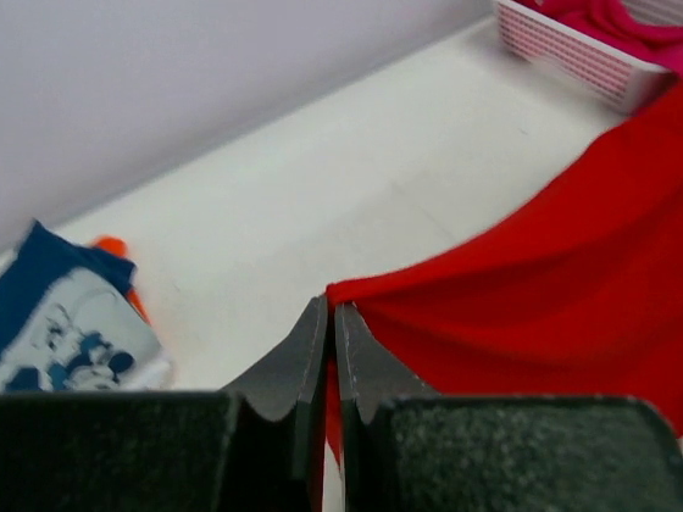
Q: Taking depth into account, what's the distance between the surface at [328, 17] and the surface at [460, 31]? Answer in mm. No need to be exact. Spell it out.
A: Two hundred eighty millimetres
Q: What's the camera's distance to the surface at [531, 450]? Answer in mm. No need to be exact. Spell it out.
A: Thirty-two millimetres
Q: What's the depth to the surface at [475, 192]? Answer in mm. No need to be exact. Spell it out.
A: Six hundred fifty-six millimetres
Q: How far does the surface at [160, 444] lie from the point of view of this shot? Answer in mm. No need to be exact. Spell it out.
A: Thirty-two millimetres
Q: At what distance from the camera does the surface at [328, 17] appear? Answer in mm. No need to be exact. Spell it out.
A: Seven hundred seventy-nine millimetres
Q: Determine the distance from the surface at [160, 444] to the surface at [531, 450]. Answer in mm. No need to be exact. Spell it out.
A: Twenty-five millimetres
